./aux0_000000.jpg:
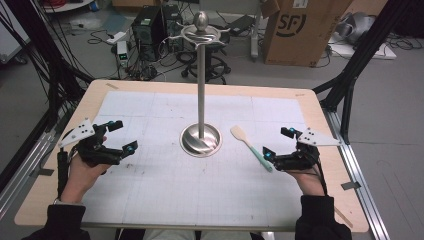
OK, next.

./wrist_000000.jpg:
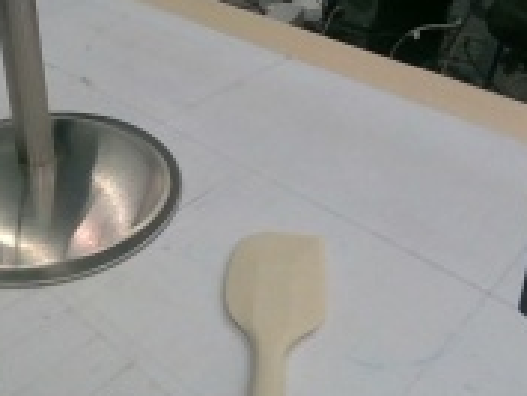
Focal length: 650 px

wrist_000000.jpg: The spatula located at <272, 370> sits 25 centimeters from the camera.
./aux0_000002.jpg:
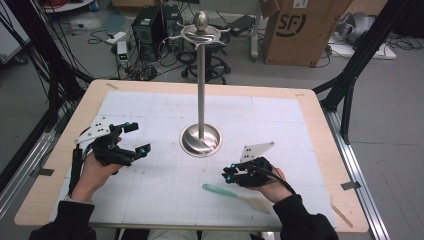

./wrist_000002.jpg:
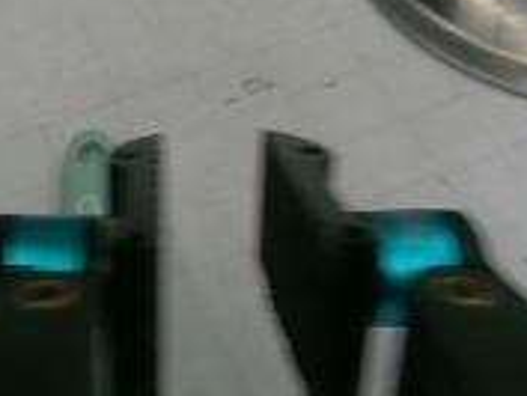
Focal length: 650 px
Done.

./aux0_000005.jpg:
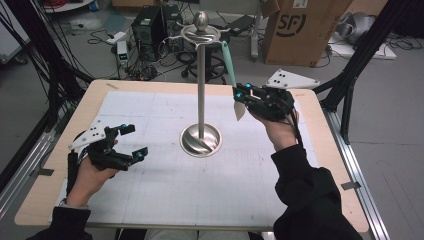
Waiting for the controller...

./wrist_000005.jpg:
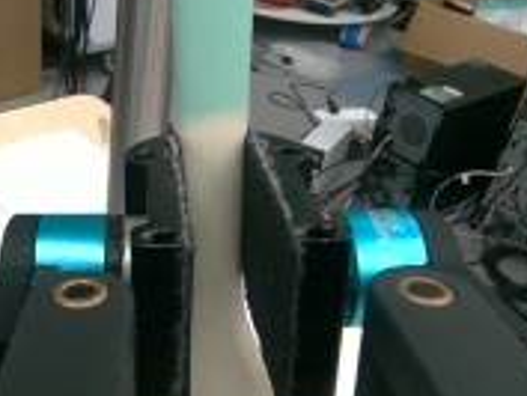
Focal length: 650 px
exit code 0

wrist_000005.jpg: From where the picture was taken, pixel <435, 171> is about 179 centimeters away.
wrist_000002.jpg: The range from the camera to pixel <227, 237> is 17 centimeters.
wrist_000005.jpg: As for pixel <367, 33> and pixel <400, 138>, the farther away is pixel <367, 33>.
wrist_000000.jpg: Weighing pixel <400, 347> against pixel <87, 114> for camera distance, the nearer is pixel <400, 347>.
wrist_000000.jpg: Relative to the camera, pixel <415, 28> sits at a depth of 183 centimeters.
